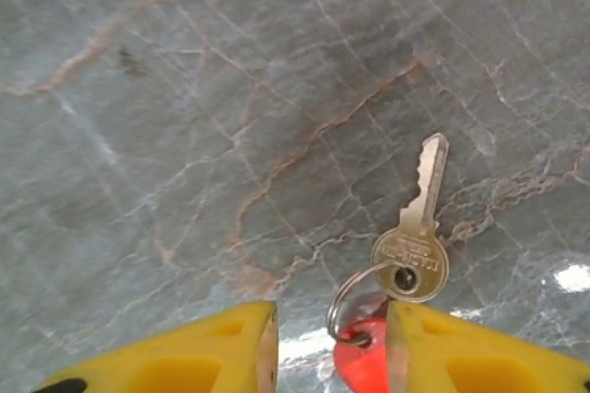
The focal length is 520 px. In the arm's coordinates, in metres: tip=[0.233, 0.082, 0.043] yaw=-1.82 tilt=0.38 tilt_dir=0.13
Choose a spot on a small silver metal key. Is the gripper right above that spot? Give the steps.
Small silver metal key: pixel (419, 240)
Going straight down, the gripper lands at: (352, 261)
Gap right in the image ≈ 0.016 m
Gap up in the image ≈ 0.007 m
Image right, in the arm's axes = (cos(yaw), sin(yaw)) = (cos(-1.82), sin(-1.82)) = (-0.247, -0.969)
Image up, in the arm's axes = (-sin(yaw), cos(yaw)) = (0.969, -0.247)
Move = gap right * image right + gap up * image up = 0.016 * (-0.247, -0.969) + 0.007 * (0.969, -0.247) = (0.003, -0.017) m
New position = tip + move = (0.233, 0.082) + (0.003, -0.017) = (0.236, 0.065) m
Length of the move = sqrt(0.003^2 + (-0.017)^2) = 0.017 m
Lined up (within 0.02 m)? 0.017 < 0.02, so yes
